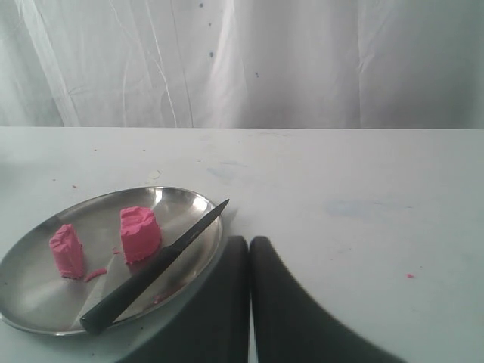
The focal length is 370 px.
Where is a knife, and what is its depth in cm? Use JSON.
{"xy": [98, 319], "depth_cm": 32.2}
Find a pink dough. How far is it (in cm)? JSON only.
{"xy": [140, 228], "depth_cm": 42.4}
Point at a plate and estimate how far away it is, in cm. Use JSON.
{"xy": [42, 302], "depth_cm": 38.2}
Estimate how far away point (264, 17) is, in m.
0.776
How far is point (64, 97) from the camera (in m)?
1.063
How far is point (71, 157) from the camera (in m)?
0.744
